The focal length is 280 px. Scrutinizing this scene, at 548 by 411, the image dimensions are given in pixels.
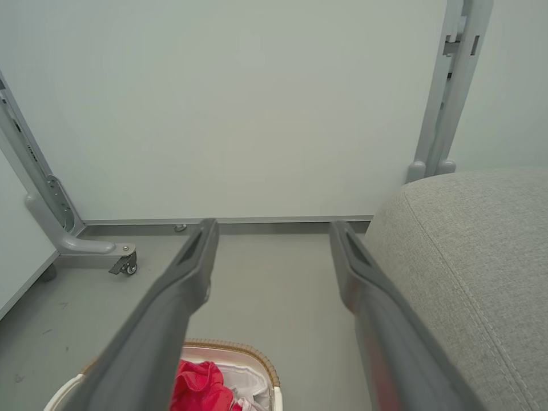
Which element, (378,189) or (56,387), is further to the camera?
(378,189)

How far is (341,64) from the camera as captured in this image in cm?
57.5

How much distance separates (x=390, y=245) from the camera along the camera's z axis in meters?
0.38

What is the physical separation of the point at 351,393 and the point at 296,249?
0.38 m

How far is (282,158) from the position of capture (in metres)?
0.70

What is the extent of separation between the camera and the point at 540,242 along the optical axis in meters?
0.27

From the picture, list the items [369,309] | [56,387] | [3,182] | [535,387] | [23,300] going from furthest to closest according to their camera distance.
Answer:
[23,300] → [3,182] → [56,387] → [535,387] → [369,309]

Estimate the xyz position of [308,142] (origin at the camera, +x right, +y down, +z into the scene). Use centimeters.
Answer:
(8.3, -14.9, 67.2)

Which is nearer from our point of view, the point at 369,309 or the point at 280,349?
the point at 369,309

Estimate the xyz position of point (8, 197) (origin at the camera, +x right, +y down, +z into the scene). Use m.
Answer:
(-0.598, -0.019, 0.587)

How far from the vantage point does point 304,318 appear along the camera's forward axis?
2.014ft

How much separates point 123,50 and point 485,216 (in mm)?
699

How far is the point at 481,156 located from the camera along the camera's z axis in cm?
67.0

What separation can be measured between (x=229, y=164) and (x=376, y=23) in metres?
0.43

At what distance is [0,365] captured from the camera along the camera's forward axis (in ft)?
1.80

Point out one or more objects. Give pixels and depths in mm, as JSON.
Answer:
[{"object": "clothing", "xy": [197, 385], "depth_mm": 388}]

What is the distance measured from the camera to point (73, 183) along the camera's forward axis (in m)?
0.76

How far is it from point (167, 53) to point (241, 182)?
1.113 ft
